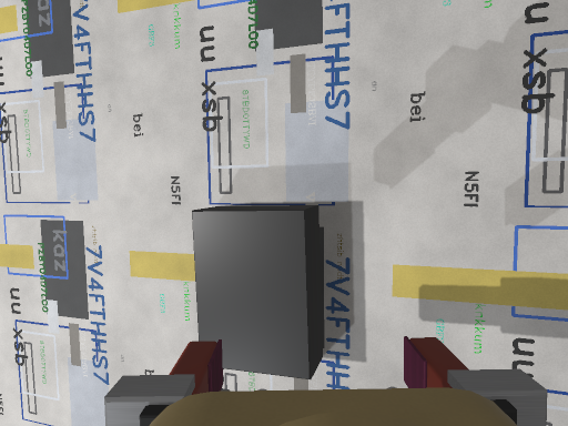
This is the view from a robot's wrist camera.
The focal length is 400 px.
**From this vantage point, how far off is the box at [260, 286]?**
about 22.3 cm

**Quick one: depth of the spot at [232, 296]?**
about 22.9 cm

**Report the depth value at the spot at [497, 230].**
about 21.1 cm

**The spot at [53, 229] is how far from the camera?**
about 30.7 cm

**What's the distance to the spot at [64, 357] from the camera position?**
about 31.5 cm

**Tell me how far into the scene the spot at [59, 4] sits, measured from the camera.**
about 28.7 cm

